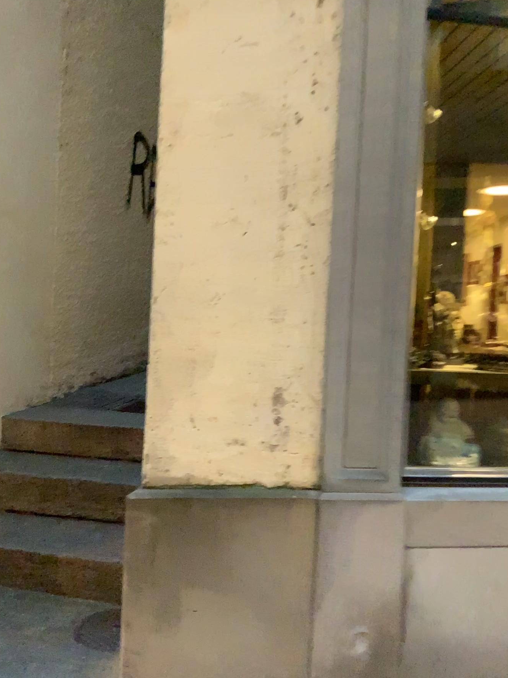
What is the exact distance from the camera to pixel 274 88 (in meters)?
1.73

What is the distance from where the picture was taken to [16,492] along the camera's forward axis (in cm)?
281

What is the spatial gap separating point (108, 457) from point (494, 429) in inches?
69.9

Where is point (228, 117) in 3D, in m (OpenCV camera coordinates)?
(-0.07, -0.63, 1.72)

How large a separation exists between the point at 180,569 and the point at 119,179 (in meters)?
2.99

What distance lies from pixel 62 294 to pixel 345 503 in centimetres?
231

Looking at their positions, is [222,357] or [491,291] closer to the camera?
[222,357]

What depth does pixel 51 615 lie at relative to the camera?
2.25m

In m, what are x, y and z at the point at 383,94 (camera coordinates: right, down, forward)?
(0.37, -0.70, 1.75)

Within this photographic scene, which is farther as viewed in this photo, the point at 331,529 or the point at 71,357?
the point at 71,357

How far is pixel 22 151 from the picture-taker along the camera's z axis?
3061 mm

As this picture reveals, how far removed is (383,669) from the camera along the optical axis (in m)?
1.79

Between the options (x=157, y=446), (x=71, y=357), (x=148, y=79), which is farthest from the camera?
(x=148, y=79)

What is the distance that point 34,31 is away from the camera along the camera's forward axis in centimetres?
305

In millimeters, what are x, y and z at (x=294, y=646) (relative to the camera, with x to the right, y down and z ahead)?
(117, 892, 1769)

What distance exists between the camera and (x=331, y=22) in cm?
173

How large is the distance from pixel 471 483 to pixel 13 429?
2.24 metres

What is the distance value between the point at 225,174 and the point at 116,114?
2.56m

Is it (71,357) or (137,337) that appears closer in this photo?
(71,357)

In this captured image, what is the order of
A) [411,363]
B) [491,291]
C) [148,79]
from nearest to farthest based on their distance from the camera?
[411,363]
[491,291]
[148,79]

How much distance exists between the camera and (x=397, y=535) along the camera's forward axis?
178cm

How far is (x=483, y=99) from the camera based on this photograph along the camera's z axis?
4028 millimetres

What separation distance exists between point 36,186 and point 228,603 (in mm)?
2376
